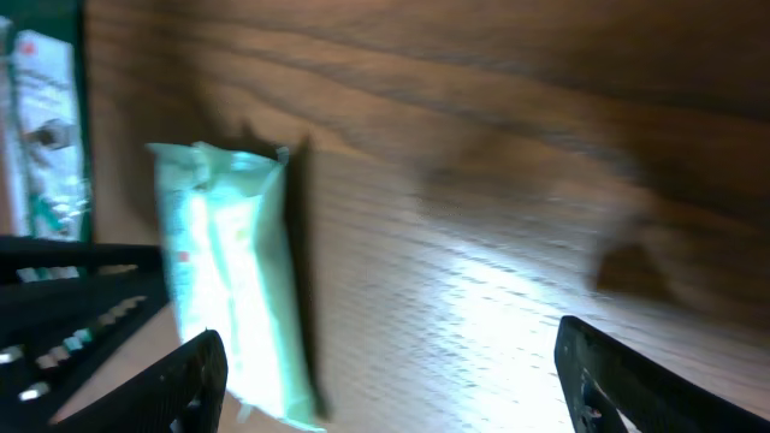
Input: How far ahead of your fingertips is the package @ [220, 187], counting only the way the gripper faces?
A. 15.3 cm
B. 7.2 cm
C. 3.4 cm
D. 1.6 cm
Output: B.
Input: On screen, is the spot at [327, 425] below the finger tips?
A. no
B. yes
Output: B.
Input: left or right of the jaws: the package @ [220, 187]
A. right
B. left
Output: B.
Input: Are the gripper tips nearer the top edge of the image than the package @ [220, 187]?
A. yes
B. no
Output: B.
